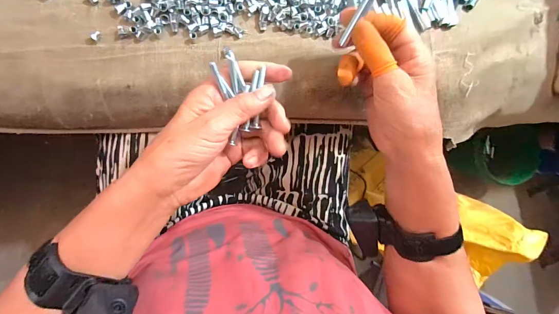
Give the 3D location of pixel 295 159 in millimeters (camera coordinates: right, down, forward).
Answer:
(23, 3, 442)

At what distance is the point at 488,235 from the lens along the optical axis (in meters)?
0.601

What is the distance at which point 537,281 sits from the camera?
1183 mm

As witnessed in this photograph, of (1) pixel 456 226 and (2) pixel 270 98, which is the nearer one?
(2) pixel 270 98

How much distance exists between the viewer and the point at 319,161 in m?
0.433

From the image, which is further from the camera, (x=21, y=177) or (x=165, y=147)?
(x=21, y=177)

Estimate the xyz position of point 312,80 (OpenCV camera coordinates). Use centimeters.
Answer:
(3.6, -8.7, 32.4)

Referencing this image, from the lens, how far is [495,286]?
1323 mm

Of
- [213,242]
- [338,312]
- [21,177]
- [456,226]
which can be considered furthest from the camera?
[21,177]

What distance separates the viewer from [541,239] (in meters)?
0.585

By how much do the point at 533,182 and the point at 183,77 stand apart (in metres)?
1.338

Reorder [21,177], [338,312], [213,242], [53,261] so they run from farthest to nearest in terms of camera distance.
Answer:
[21,177], [213,242], [338,312], [53,261]

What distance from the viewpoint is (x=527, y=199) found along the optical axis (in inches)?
44.15

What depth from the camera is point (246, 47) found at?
0.304 metres

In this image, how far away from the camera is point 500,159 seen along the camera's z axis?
3.286 ft

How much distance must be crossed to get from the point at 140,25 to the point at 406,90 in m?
0.264

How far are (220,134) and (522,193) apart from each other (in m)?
1.299

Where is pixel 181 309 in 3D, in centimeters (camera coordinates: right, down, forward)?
(-8.6, 13.3, 25.1)

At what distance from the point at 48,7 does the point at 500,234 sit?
0.792 meters

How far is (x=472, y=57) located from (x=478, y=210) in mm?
405

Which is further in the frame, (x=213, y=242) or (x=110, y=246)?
(x=213, y=242)

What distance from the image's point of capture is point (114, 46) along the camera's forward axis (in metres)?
0.281

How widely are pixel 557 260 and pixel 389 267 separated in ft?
4.026
